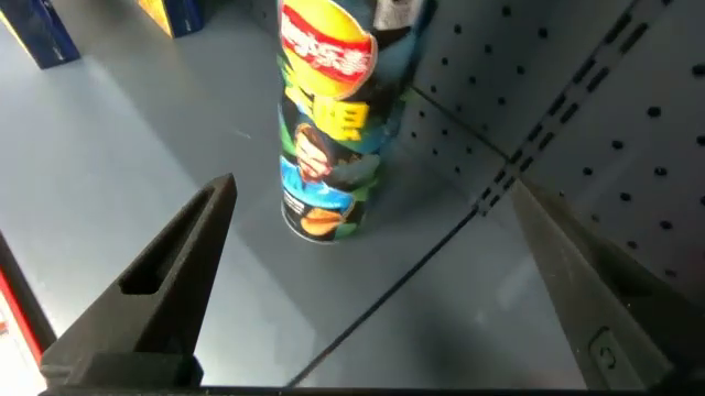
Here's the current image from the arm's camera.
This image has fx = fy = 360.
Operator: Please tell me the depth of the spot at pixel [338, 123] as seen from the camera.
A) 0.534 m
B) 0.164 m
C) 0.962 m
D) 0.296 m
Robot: B
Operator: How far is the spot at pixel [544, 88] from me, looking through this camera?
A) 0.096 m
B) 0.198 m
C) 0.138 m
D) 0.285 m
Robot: B
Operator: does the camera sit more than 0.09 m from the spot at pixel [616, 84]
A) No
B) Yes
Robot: B
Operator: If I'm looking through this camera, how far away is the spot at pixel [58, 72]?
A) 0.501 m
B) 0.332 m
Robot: B
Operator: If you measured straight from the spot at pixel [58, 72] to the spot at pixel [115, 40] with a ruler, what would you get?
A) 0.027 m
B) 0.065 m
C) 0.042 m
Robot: B
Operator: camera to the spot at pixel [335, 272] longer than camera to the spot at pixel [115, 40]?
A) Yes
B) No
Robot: B
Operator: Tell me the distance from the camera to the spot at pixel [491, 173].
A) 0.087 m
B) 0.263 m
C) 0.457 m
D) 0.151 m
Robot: B
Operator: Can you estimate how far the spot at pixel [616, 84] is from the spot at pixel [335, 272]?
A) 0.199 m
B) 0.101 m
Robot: A
